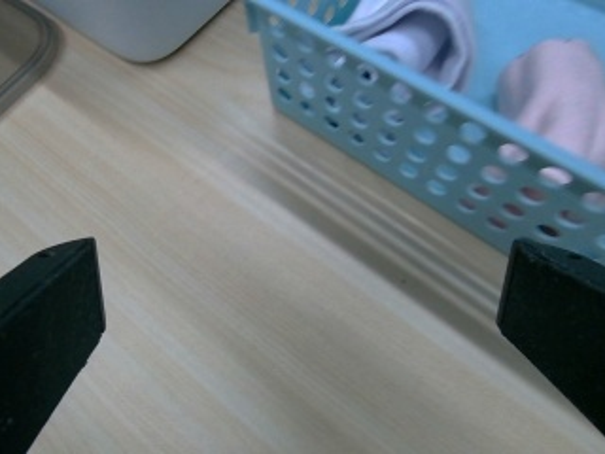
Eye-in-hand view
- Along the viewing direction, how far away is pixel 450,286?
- It's roughly 20.3 cm from the lens.
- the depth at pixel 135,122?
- I'd say 23.9 cm.
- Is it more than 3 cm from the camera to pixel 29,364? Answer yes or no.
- yes
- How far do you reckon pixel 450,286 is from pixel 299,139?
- Approximately 11.1 cm.
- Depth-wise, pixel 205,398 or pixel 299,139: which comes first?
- Closer: pixel 205,398
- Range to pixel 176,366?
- 18.9 cm, roughly.
